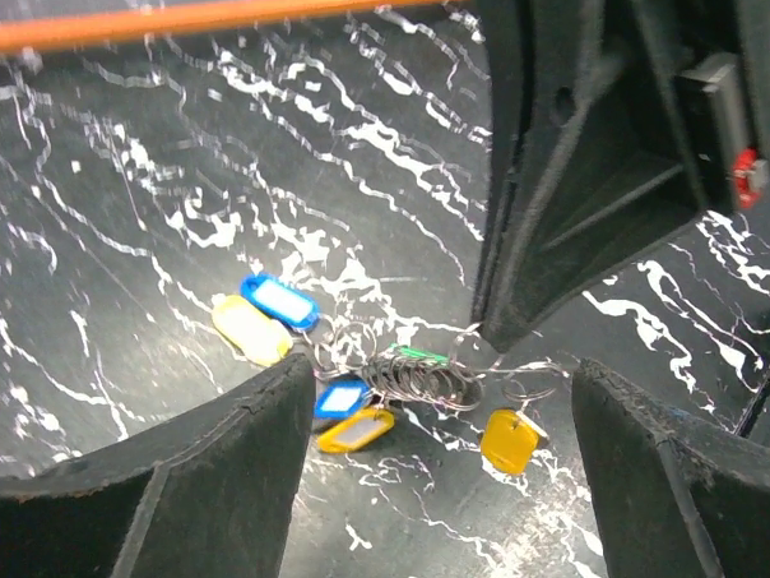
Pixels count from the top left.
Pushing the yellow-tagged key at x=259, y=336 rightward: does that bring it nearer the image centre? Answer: yes
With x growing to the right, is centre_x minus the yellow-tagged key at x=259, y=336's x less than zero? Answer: no
